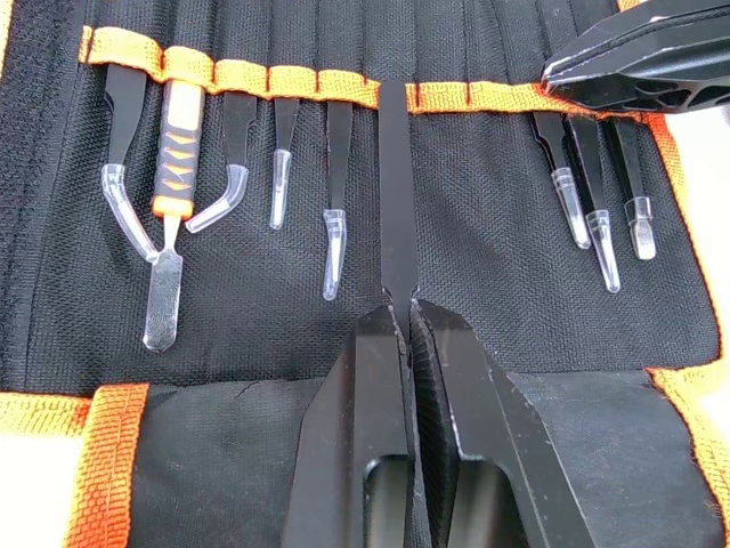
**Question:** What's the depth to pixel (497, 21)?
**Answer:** 16.0 cm

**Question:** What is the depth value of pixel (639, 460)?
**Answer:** 11.9 cm

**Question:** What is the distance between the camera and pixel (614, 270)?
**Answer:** 13.9 cm

